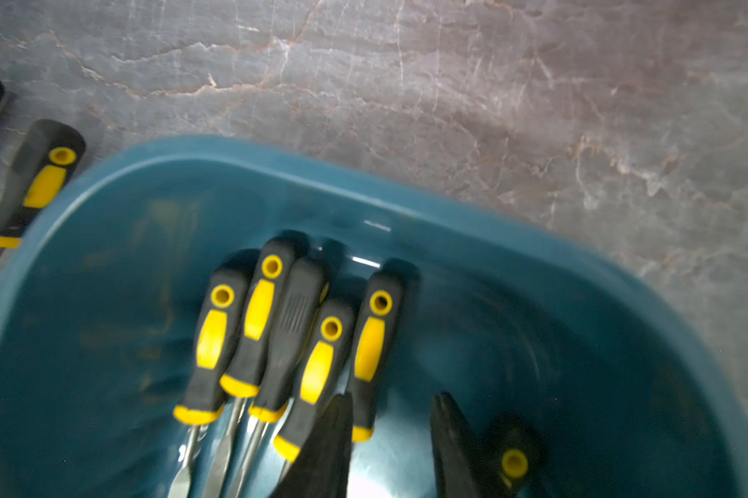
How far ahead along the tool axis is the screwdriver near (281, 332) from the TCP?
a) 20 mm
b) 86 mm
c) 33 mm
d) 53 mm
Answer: a
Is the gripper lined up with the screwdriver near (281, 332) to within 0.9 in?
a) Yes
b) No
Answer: b
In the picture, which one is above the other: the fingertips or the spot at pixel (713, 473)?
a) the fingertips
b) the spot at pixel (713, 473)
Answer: a
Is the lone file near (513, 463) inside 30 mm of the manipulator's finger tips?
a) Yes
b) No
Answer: b
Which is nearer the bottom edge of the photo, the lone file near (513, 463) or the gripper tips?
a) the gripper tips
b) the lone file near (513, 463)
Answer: b
